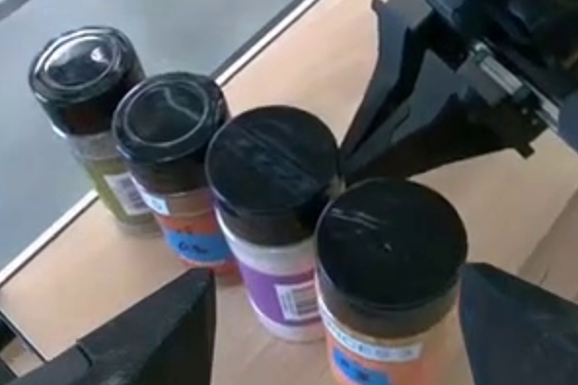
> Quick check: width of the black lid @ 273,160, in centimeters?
roughly 4.1 cm
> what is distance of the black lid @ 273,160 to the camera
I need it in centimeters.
roughly 20.3 cm
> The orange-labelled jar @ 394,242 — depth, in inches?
roughly 7.1 in
